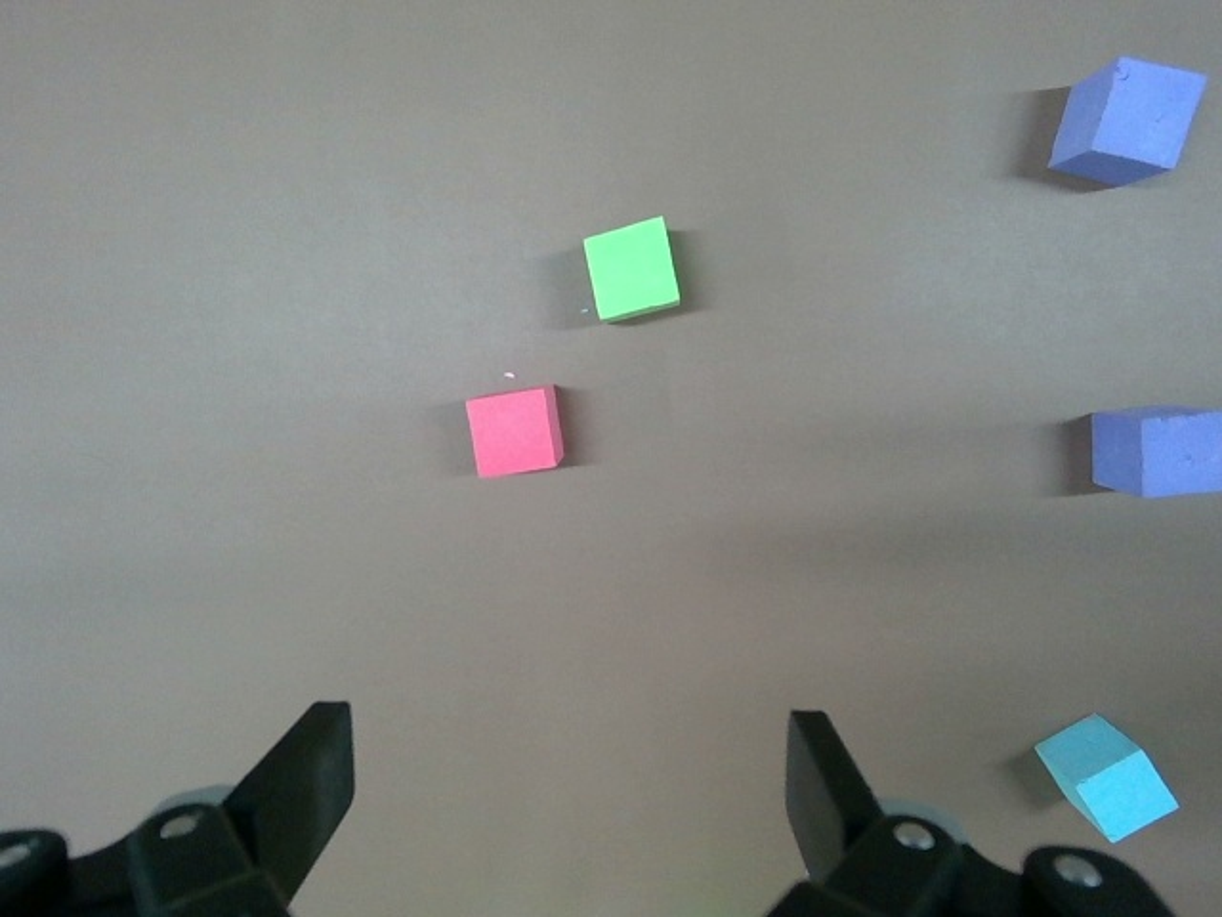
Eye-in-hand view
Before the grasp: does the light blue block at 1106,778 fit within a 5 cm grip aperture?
No
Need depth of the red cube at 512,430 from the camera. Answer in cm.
Roughly 56.6 cm from the viewpoint.
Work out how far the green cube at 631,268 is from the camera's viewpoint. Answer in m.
Close to 0.541 m.
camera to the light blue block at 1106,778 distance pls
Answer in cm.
Estimated at 57.1 cm.
